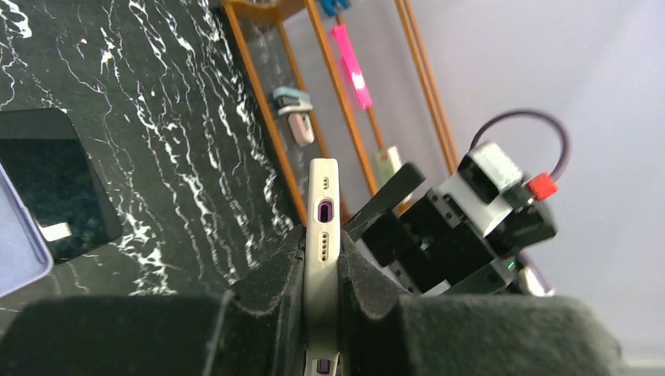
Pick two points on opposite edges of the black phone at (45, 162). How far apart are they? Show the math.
Real size ≈ 14.5 cm
Edges: (19, 110), (90, 249)
Size in pixels = √((90 - 19)² + (249 - 110)²) = 156 px
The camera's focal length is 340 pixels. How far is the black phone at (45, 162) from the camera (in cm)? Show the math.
Depth = focal length × real size / size in pixels = 340 × 14.5 / 156 = 31.6 cm
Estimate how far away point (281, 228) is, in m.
0.62
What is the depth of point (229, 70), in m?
0.60
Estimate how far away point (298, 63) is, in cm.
80.2
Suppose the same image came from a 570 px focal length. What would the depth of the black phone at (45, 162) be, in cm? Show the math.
Depth = focal length × real size / size in pixels = 570 × 14.5 / 156 = 53.0 cm
